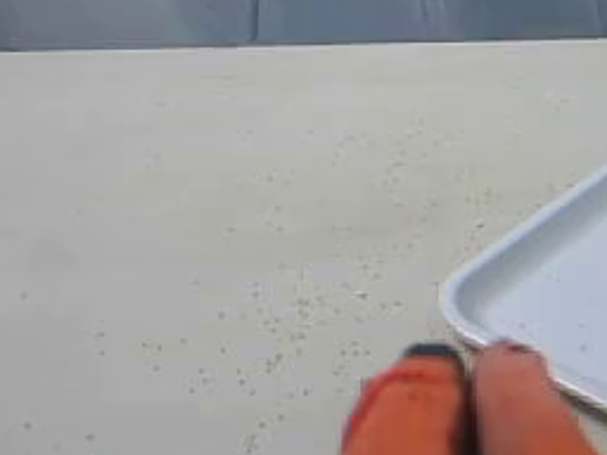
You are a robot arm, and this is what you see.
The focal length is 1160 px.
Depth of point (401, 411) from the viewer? about 10.1 cm
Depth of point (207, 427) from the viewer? about 42.3 cm
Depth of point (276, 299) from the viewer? about 48.2 cm
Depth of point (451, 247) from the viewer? about 49.9 cm
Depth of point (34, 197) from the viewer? about 57.3 cm
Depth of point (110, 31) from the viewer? about 86.1 cm
